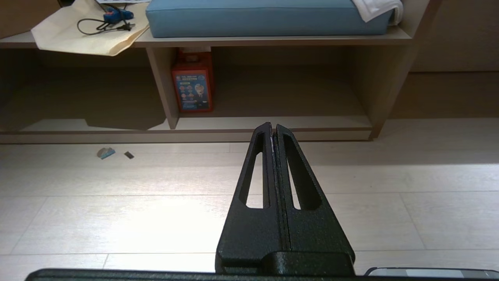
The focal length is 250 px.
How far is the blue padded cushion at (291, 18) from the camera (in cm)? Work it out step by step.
True size ≈ 69.6 cm
Endpoints: (148, 18), (389, 18)
Size in pixels = 389 − 148 = 241 px
Depth = focal length × true size / size in pixels = 250 × 69.6 / 241 = 72.2 cm
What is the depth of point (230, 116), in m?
1.041
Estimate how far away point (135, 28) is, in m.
0.785
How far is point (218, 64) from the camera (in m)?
1.323
